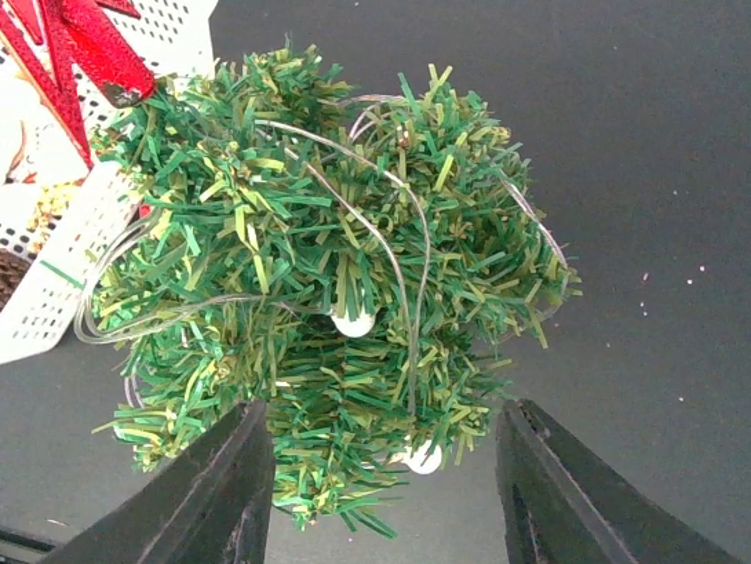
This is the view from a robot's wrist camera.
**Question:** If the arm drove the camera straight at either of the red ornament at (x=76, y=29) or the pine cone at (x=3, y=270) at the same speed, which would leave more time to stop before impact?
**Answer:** the pine cone

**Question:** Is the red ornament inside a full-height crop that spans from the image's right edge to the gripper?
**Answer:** no

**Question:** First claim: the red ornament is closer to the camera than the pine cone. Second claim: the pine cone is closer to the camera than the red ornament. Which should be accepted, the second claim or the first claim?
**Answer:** the first claim

